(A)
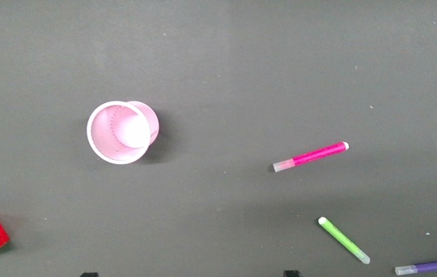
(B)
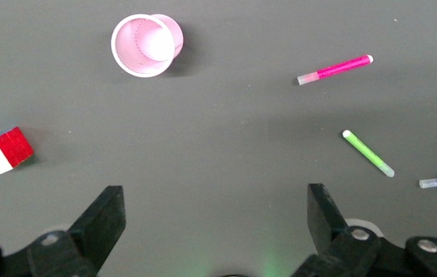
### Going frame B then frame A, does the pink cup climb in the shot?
no

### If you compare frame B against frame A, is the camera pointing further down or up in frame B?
down

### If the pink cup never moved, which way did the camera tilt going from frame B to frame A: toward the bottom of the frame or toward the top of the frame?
toward the top of the frame

